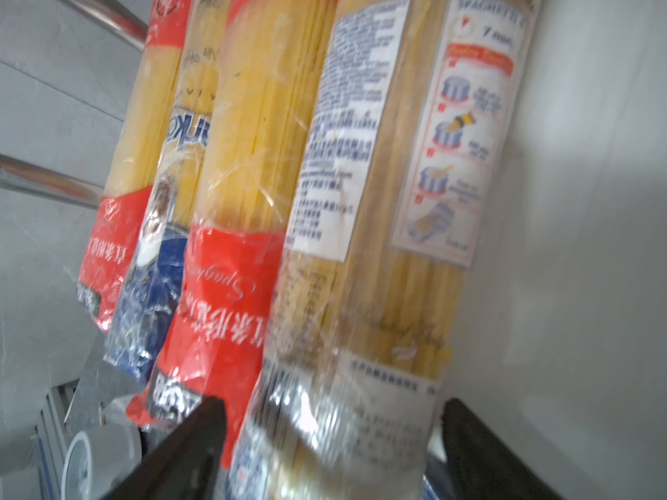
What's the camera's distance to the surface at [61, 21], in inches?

13.1 inches from the camera.

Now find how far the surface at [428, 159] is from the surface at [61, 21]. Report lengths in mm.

Around 487 millimetres, point to point.

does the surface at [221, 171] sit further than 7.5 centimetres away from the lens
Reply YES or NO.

YES

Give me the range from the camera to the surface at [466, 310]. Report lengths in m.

Its depth is about 0.109 metres.

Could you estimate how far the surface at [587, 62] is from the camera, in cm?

The depth is 9.8 centimetres.

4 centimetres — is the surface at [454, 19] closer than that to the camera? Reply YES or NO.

NO

